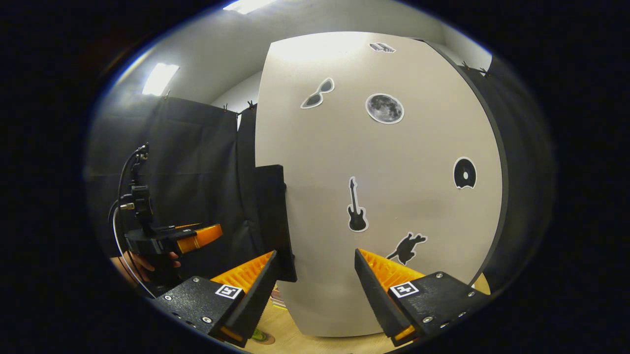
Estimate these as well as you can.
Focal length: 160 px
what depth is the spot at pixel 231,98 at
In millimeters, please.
1413 mm
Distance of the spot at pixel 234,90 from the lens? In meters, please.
1.393 m
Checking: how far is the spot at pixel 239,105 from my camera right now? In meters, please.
1.391 m
